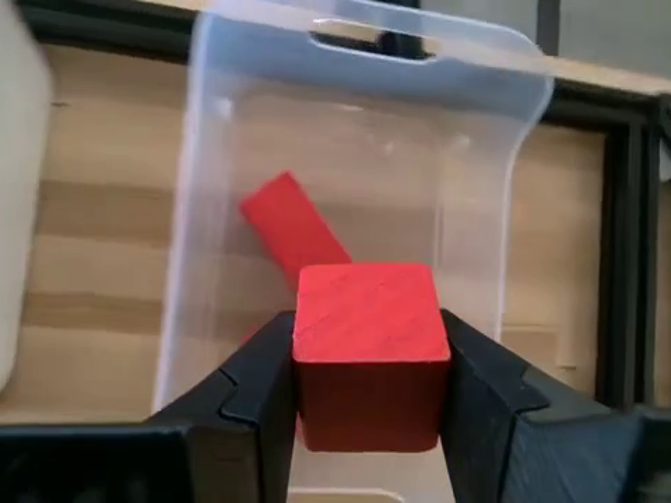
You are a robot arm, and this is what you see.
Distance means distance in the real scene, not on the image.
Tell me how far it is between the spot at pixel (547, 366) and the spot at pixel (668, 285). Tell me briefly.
Estimated: 9.4 cm.
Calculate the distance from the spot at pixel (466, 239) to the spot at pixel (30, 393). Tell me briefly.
Estimated: 24.2 cm.
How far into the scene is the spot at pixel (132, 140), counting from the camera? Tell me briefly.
The depth is 22.9 cm.
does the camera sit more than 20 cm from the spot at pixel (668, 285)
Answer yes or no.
yes
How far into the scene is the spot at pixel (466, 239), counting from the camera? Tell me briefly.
The depth is 26.5 cm.
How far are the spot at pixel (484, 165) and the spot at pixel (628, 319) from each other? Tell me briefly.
Roughly 12.2 cm.
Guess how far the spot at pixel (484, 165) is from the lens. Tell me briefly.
The depth is 27.0 cm.
